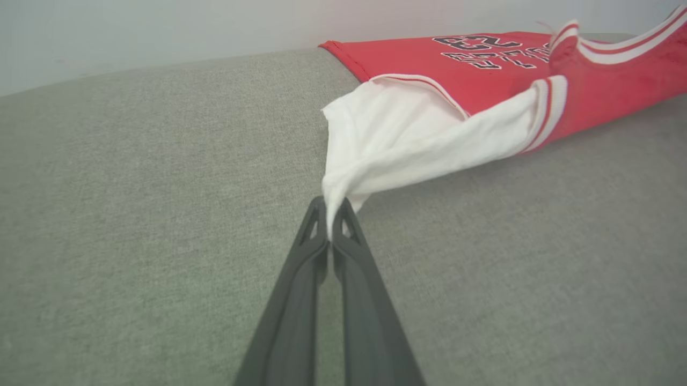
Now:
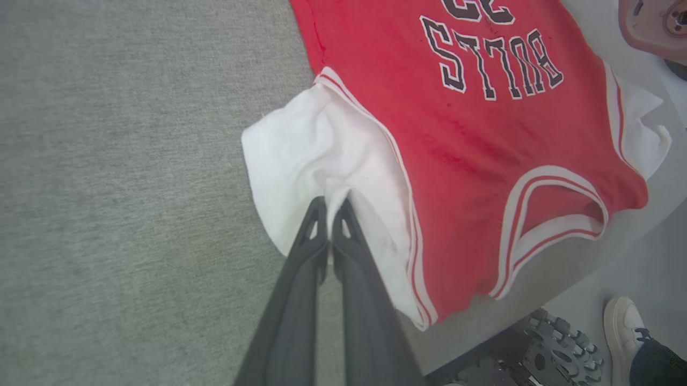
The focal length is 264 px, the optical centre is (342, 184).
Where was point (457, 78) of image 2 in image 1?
moved
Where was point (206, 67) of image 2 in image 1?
[416, 300]
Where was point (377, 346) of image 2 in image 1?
on the gripper
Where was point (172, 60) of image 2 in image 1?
hidden
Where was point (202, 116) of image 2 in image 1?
[430, 371]
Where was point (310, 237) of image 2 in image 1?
on the gripper
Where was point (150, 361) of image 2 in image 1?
out of view
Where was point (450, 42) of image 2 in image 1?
moved
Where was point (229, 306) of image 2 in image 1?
out of view
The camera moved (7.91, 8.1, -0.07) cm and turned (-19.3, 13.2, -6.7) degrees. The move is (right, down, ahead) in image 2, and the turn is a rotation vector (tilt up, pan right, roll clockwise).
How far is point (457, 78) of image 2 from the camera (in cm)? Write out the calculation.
Match in image 1: it moved, so can't triangulate
Depth by eye ≈ 20.8 cm
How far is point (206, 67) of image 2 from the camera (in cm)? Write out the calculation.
Match in image 1: (416, 300)
Lens distortion: small
Corrected for the turn = (416, 300) rotated by (19.3, -13.2, 6.7) degrees = (342, 206)
Parallax in y = 206 − 67 = 139 px
Pixels from centre = 206 − 184 = 22 px
Depth = (focal length × move down − pixels from centre × move ahead) / parallax = (264 × 8.1 − 22 × (-0.07)) / 139 = (2138.4 − (-1.54)) / 139 = 2139.94 / 139 = 15.4 cm
